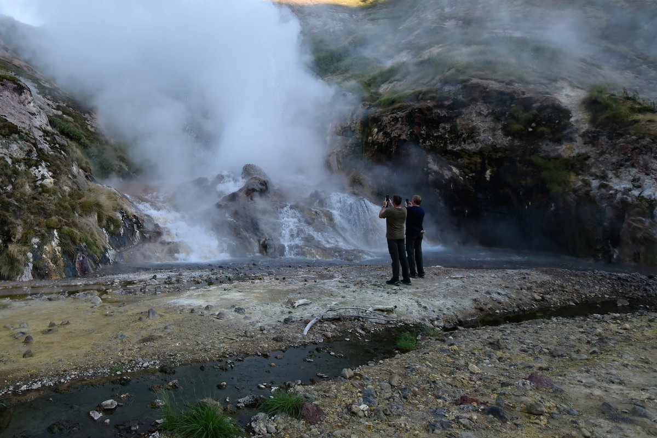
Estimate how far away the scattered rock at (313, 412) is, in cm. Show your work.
Opposite edges: (300, 413), (324, 413)
True span ≈ 22.1 cm
Apparent span = 324 - 300 = 24 px
Focal length ≈ 370 px
Distance = focal length * true span / apparent span = 370 * 22.1 / 24 = 340.7 cm
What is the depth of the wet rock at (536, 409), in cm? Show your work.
Opposite edges: (525, 409), (545, 409)
True span ≈ 17.6 cm
Apparent span = 545 - 525 = 20 px
Distance = focal length * true span / apparent span = 370 * 17.6 / 20 = 325.6 cm
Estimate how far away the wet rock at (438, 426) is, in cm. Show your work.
Opposite edges: (427, 428), (451, 423)
True span ≈ 20.3 cm
Apparent span = sqrt((451 - 427)^2 + (428 - 423)^2) = 25 px
Distance = focal length * true span / apparent span = 370 * 20.3 / 25 = 300.4 cm
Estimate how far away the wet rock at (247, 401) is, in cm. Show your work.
Opposite edges: (236, 401), (259, 401)
True span ≈ 23.1 cm
Apparent span = 259 - 236 = 23 px
Distance = focal length * true span / apparent span = 370 * 23.1 / 23 = 371.6 cm
